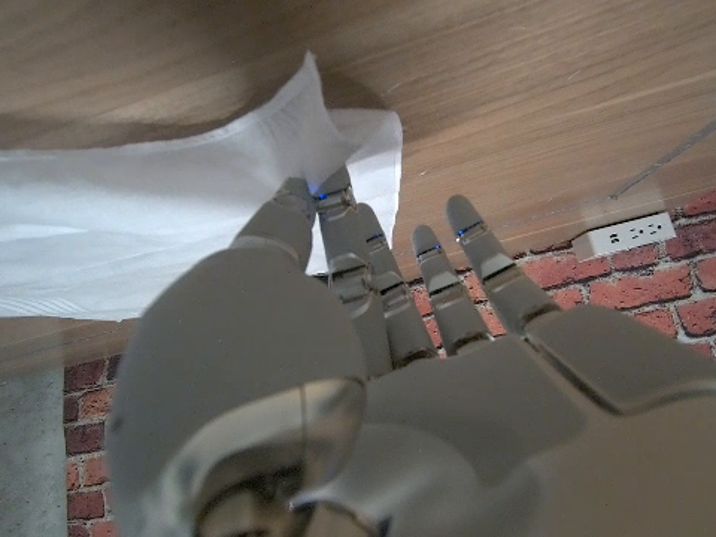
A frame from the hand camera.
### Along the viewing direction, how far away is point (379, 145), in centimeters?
approx. 18cm

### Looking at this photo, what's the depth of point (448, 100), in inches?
approx. 7in

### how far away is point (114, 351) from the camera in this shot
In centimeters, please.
approx. 76cm

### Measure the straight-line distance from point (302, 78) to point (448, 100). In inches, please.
approx. 3in

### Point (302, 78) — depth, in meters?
approx. 0.14m

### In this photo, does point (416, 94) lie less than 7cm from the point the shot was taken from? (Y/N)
N

